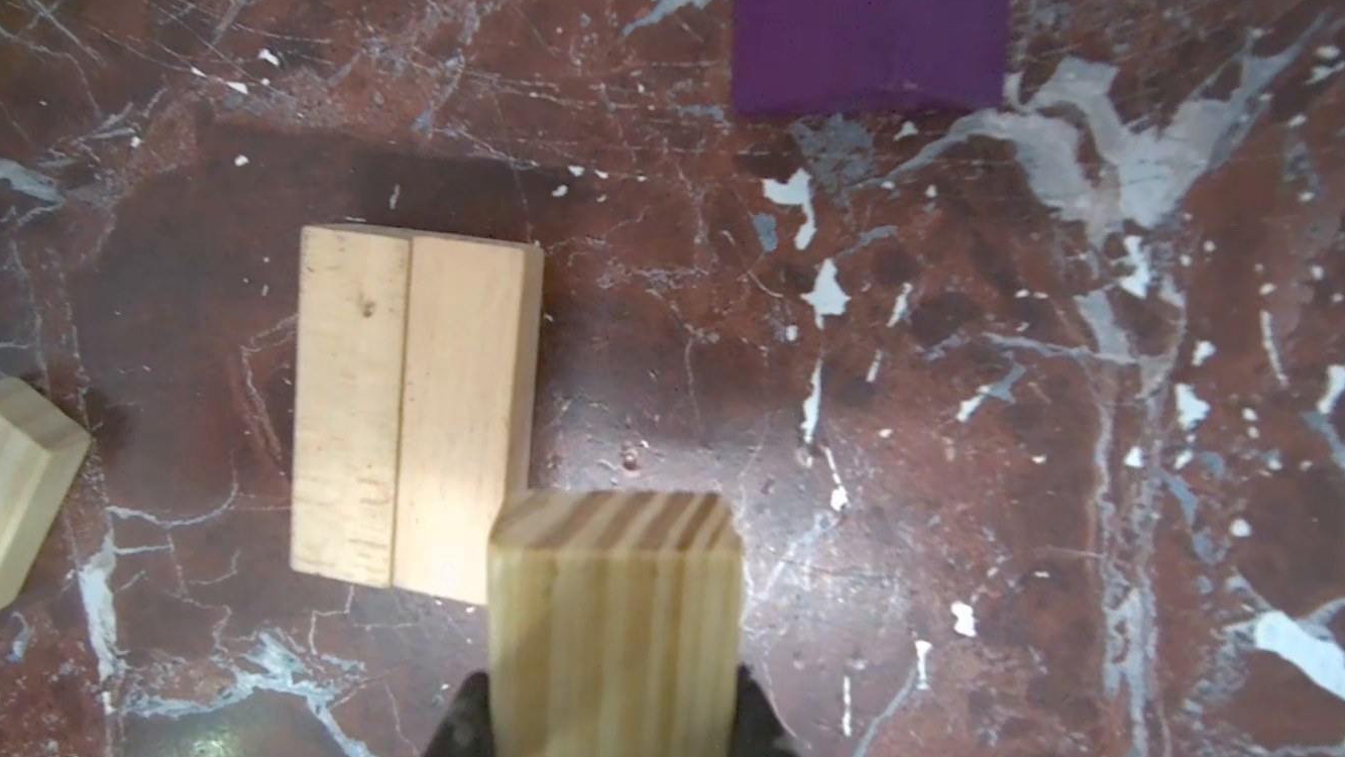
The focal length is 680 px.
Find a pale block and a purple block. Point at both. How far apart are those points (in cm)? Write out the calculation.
Pale block: pixel (353, 305), depth ~ 14.8 cm
Purple block: pixel (871, 23), depth ~ 12.8 cm
Gap in the image plane ~ 11.6 cm
Depth gap = 14.8 - 12.8 = 2.0 cm
Distance = sqrt(gap in the image plane**2 + depth gap**2) = sqrt(11.6**2 + 2.0**2) = 11.8 cm
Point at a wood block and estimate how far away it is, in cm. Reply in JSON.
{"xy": [16, 448], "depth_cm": 18.4}
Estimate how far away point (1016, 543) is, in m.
0.16
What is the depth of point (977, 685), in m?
0.17
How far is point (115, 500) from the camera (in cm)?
19.9
